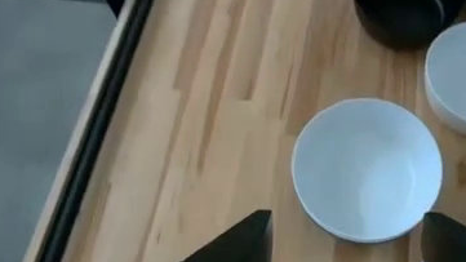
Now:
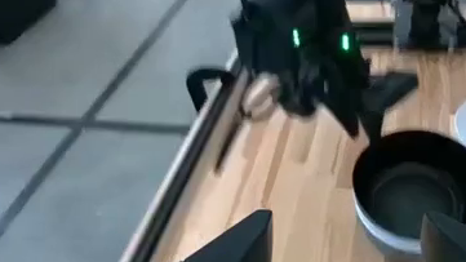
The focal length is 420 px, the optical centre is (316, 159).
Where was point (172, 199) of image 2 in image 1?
[90, 146]
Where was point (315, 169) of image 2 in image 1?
[262, 107]
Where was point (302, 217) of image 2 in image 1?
[247, 170]
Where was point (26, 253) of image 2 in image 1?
out of view
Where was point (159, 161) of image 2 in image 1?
[81, 36]
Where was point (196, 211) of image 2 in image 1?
[122, 160]
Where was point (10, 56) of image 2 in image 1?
out of view
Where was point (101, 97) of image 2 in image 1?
out of view
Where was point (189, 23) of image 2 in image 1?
out of view
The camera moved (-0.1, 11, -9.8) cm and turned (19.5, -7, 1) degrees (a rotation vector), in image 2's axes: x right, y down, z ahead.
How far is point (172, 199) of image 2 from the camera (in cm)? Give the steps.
In image 1: (90, 146)
Lens distortion: small
With the camera's turn undone = (90, 146) rotated by (-19.5, 7, -1) degrees = (145, 294)
Parallax in y = 294 - 199 = 95 px
Pixels from centre = 294 - 159 = 135 px
Depth = (focal length · move down - pixels from centre · move ahead) / parallax = (420 · 11 - 135 · (-9.8)) / 95 = (4620 - (-1323)) / 95 = 5943 / 95 = 62.6 cm
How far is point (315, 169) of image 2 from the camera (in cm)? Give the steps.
In image 1: (262, 107)
Lens distortion: small
With the camera's turn undone = (262, 107) rotated by (-19.5, 7, -1) degrees = (314, 252)
Parallax in y = 252 - 169 = 83 px
Pixels from centre = 252 - 159 = 93 px
Depth = (focal length · move down - pixels from centre · move ahead) / parallax = (420 · 11 - 93 · (-9.8)) / 83 = (4620 - (-911.4)) / 83 = 5531.4 / 83 = 66.6 cm
